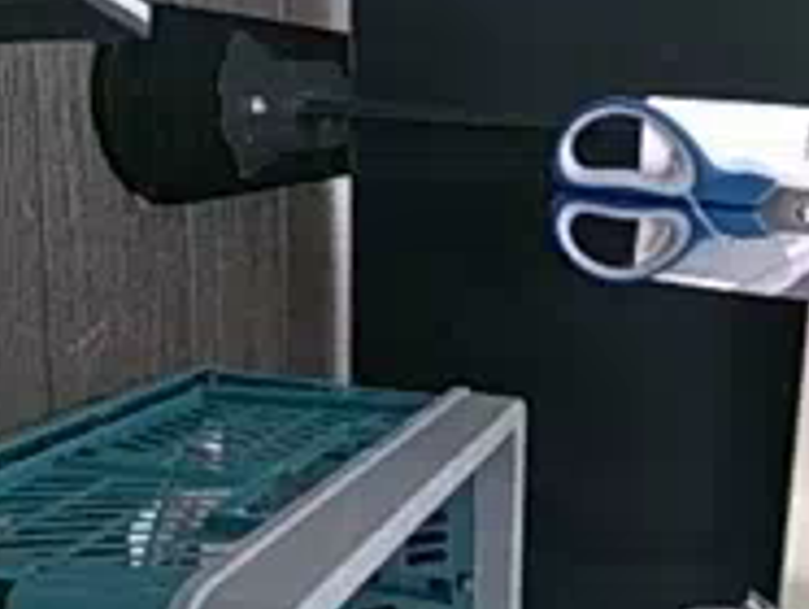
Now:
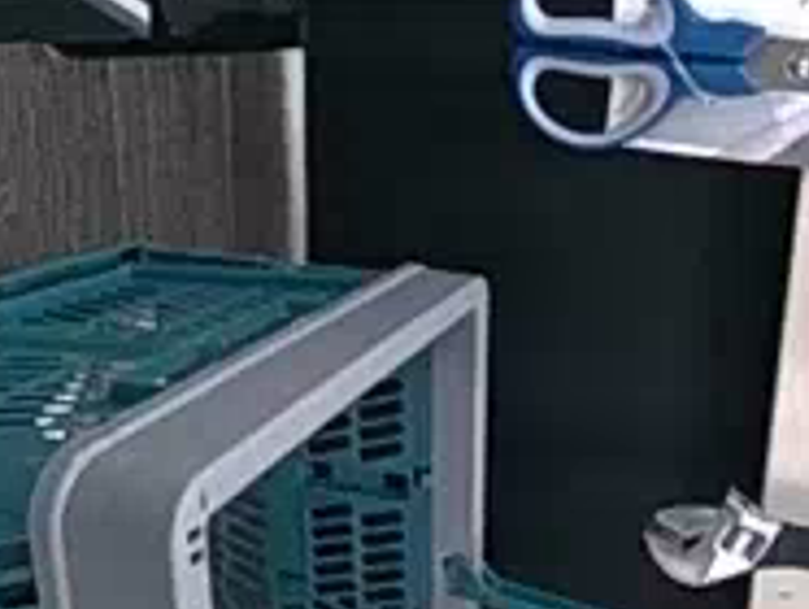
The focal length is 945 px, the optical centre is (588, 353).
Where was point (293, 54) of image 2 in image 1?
[342, 182]
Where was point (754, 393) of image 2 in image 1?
[770, 495]
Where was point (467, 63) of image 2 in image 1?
[498, 194]
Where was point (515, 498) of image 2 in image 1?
[544, 593]
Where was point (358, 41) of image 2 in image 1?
[401, 176]
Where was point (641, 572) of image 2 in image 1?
out of view
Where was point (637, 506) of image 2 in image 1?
[660, 602]
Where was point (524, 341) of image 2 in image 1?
[553, 445]
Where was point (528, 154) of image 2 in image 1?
[557, 273]
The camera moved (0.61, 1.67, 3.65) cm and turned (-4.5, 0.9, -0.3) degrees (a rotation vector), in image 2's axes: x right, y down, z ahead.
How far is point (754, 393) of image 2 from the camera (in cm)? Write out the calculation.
In image 1: (770, 495)
Lens distortion: small
Without the rotation = (770, 495) rotated by (4.5, -0.9, 0.3) degrees = (753, 420)
Disparity in y = 420 − 393 = 27 px
Pixels from centre = 420 − 353 = 67 px
Depth = (focal length × move down − pixels from centre × move ahead) / disparity = (945 × 1.67 − 67 × 3.65) / 27 = (1578.15 − 244.55) / 27 = 1333.6 / 27 = 49.4 cm
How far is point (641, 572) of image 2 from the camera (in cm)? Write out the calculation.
In image 1: out of view, so can't triangulate
Depth ≈ 52.4 cm
